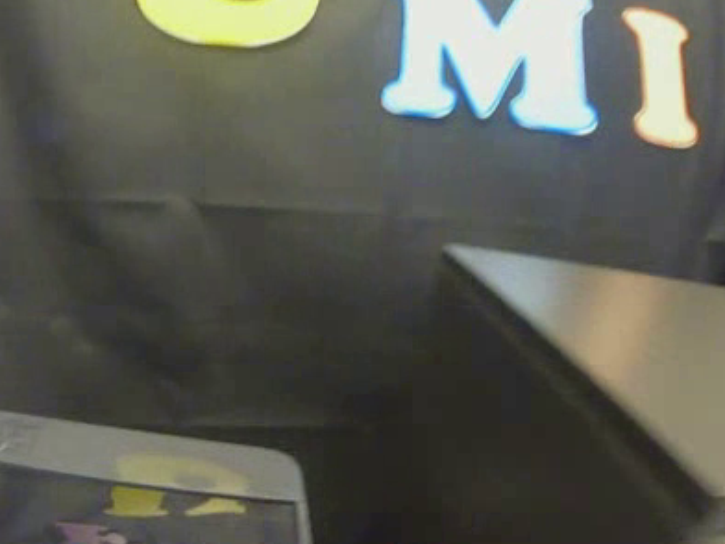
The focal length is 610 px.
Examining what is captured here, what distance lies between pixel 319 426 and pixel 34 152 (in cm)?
54.3

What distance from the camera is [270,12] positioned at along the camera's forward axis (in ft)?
2.250

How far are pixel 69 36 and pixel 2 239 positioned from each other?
290 millimetres

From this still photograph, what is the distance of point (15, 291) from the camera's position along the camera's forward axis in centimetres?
63.3

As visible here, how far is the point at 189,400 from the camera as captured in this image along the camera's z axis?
73.2 cm

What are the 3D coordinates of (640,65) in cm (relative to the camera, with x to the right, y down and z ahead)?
(44.9, -37.1, 83.0)

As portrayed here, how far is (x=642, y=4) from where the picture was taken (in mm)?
822

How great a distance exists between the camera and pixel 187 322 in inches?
28.28

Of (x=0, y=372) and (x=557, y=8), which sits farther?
(x=557, y=8)

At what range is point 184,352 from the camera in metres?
0.721

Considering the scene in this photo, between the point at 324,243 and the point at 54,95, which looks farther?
the point at 324,243

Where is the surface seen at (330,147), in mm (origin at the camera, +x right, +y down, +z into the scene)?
(-37, -179, 744)

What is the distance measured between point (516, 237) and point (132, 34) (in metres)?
0.580

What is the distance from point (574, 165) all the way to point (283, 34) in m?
0.442

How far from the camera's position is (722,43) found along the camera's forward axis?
88.9 centimetres

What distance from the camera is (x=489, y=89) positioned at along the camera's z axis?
2.548ft

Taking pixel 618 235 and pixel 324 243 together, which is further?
pixel 618 235

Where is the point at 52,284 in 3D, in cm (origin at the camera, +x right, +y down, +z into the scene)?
(-36.5, 1.2, 65.3)

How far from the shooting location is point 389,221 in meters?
0.778

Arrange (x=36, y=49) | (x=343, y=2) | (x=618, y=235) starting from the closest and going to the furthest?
(x=36, y=49), (x=343, y=2), (x=618, y=235)

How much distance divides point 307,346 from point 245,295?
113 mm

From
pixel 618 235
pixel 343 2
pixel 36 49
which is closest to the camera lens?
pixel 36 49

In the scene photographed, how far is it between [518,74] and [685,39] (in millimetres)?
382
